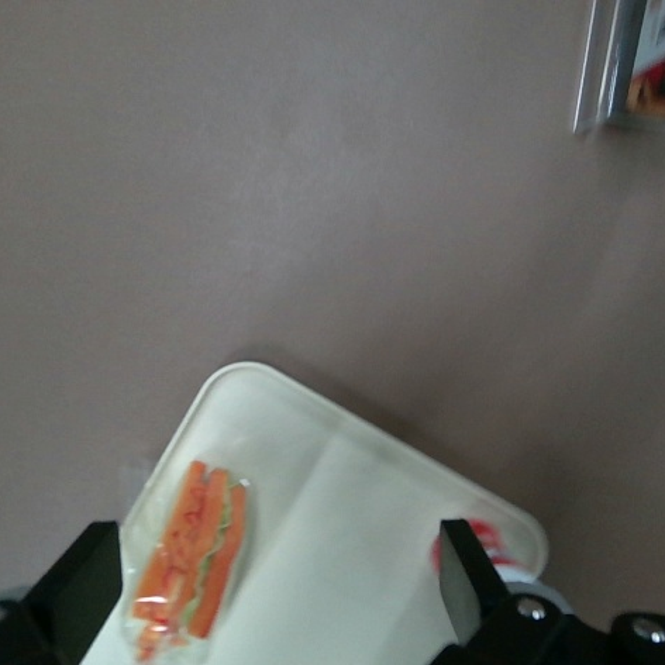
For alignment with the tray seen at x=336, y=595, would you move the gripper left or right?
(A) left
(B) right
Answer:
B
How far is the tray seen at x=336, y=595 in front of your fingers, counting only the gripper's forward direction?
(A) 8.5 inches
(B) 42.9 inches
(C) 14.6 inches
(D) 25.0 inches
Answer:
A
In camera terms, does the TCP go up or down to point at the tray seen at x=336, y=595?
(A) up
(B) down
Answer:
B
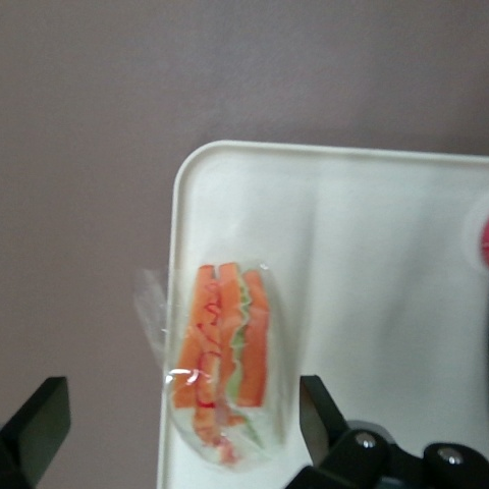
For alignment with the tray seen at x=367, y=234, would you move the gripper left or right?
(A) left
(B) right
Answer:
B
How far is the tray seen at x=367, y=234 in front of your fingers, counting only the gripper's forward direction?
(A) 7.0 inches
(B) 11.8 inches
(C) 4.2 inches
(D) 2.5 inches
Answer:
C
In camera terms, does the TCP go up or down to point at the tray seen at x=367, y=234?
(A) up
(B) down
Answer:
A
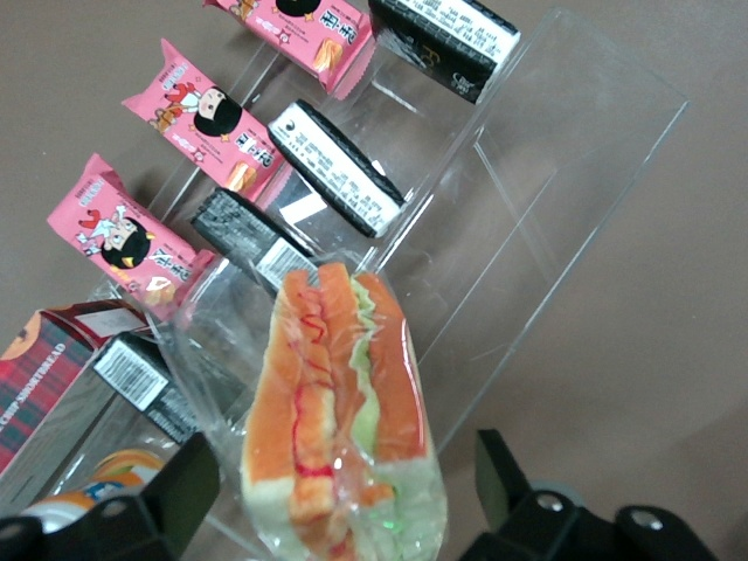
For alignment with the red plaid biscuit box seen at x=44, y=415, would you move the gripper left or right?
(A) right
(B) left
Answer:
B
How far is the red plaid biscuit box seen at x=44, y=415 in front of your fingers, counting only the gripper's forward direction?
(A) 5.3 inches
(B) 7.9 inches
(C) 11.9 inches
(D) 3.5 inches
Answer:
D
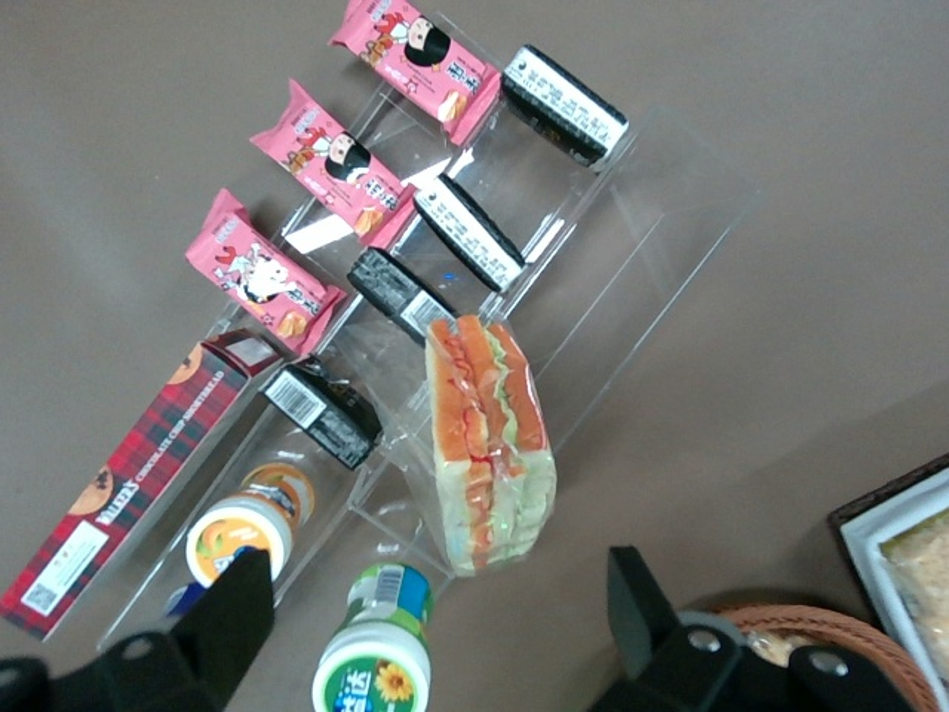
For alignment with the sandwich seen at x=496, y=473, would you move the gripper left or right?
(A) left
(B) right
Answer:
B
How far is the sandwich seen at x=496, y=473 in front of your fingers, counting only the gripper's forward direction?
(A) 1.7 inches
(B) 2.9 inches
Answer:
B
